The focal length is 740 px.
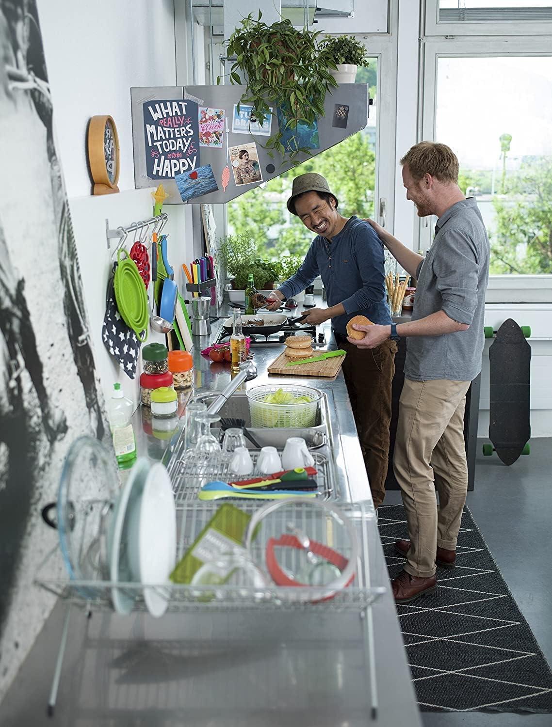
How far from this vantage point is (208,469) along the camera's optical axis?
1.77m

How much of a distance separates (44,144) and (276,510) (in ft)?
2.53

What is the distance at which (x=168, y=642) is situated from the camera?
1136 mm

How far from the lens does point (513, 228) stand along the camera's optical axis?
446 centimetres

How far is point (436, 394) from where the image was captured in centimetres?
264

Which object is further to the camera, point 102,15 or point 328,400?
point 328,400

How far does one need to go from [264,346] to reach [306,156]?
2.86ft

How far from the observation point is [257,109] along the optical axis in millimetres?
2623

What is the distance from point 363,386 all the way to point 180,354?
1048 mm

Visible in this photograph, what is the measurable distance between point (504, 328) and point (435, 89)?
4.70 feet

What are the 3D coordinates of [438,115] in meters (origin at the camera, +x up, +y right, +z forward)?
(1.45, 0.95, 4.30)

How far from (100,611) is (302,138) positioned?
6.54ft

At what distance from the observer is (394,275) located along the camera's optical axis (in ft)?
13.0

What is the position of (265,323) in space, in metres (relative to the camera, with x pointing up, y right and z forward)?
(0.19, -0.05, 3.43)

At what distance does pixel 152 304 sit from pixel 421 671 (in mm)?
1521

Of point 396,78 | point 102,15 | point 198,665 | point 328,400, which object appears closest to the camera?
point 198,665

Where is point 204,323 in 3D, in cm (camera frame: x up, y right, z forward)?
(18, -33, 336)

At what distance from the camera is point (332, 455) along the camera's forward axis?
1.86m

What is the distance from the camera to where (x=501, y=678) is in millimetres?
2365

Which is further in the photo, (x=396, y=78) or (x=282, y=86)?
(x=396, y=78)

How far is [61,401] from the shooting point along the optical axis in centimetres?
129

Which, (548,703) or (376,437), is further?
(376,437)

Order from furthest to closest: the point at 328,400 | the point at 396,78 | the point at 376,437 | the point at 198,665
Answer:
the point at 396,78 > the point at 376,437 > the point at 328,400 > the point at 198,665
